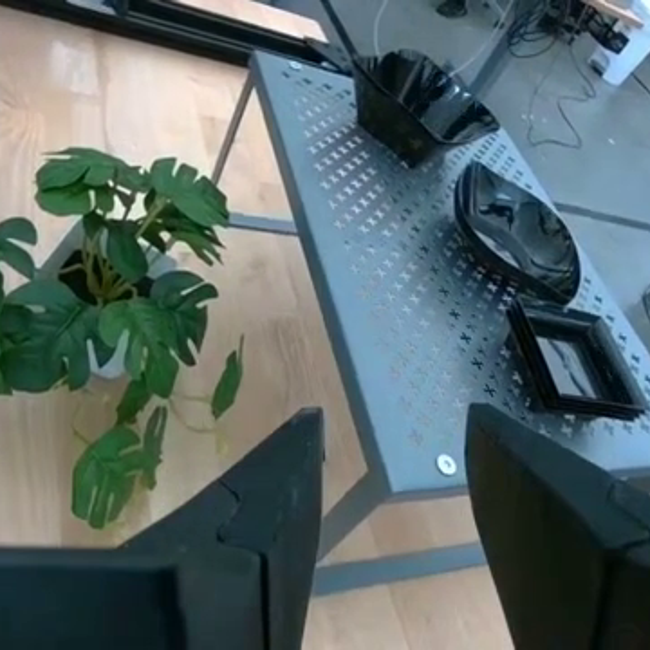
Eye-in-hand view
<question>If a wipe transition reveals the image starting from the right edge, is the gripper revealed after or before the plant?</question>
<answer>before</answer>
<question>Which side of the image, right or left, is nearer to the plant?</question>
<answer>left</answer>
